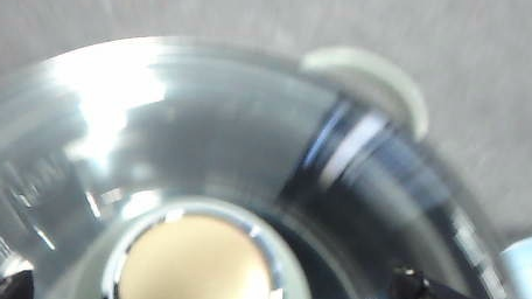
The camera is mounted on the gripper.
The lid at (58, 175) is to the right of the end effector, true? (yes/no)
No

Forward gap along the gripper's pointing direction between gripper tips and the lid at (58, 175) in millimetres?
Approximately 98 mm

